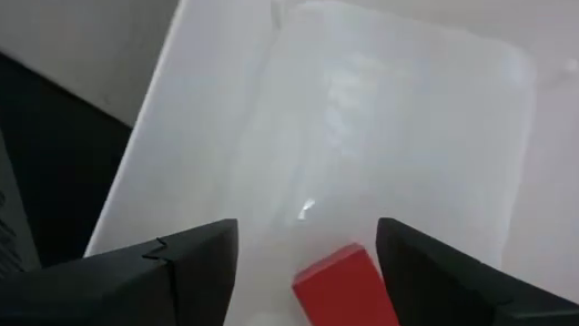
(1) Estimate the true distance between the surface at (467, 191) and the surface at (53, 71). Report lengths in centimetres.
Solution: 20.3 centimetres
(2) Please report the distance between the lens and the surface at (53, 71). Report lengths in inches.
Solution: 6.9 inches
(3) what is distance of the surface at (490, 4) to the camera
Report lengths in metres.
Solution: 0.156 metres
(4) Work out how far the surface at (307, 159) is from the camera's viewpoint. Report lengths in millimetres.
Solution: 161 millimetres
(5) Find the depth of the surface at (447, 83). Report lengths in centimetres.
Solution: 16.4 centimetres
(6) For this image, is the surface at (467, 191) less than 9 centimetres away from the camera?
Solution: no
